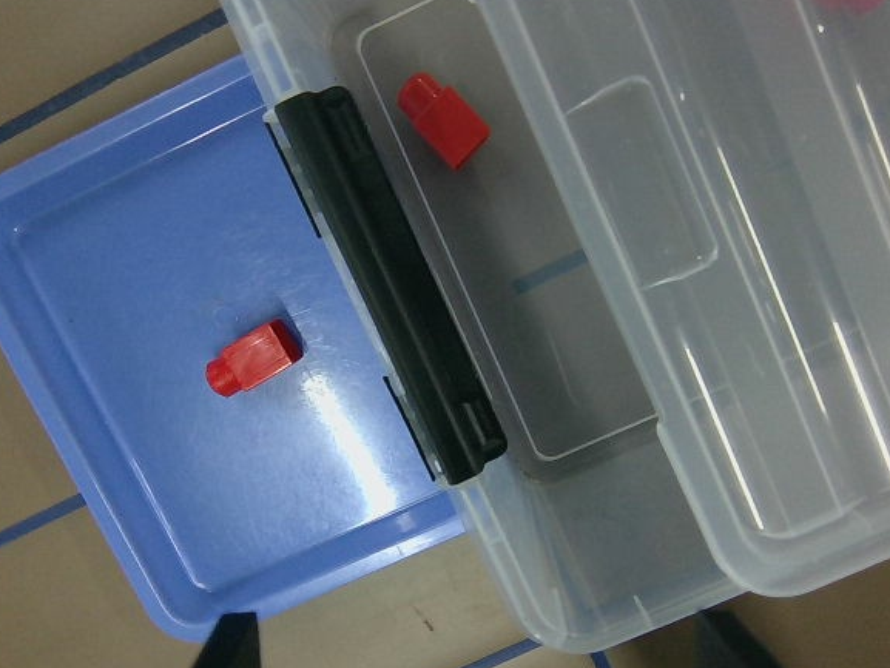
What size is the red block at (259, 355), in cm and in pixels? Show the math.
Physical size ≈ 6.2 cm
Opposite edges: (210, 385), (292, 336)
Apparent size = √((292 - 210)² + (385 - 336)²) = 96 px
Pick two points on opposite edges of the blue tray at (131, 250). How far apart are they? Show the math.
Physical size ≈ 33.1 cm
Opposite edges: (87, 133), (306, 600)
Apparent size = √((306 - 87)² + (600 - 133)²) = 516 px
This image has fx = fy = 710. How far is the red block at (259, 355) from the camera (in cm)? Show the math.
Distance from the camera = focal length × physical size / apparent size = 710 × 6.2 / 96 = 45.9 cm
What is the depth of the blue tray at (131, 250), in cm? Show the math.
Distance from the camera = focal length × physical size / apparent size = 710 × 33.1 / 516 = 45.5 cm
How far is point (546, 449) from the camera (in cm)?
49.2
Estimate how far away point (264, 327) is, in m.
0.454
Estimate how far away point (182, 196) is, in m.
0.468
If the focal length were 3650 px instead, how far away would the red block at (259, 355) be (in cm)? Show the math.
Distance from the camera = focal length × physical size / apparent size = 3650 × 6.2 / 96 = 235.7 cm
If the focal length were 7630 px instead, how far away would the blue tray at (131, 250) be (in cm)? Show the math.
Distance from the camera = focal length × physical size / apparent size = 7630 × 33.1 / 516 = 489.4 cm
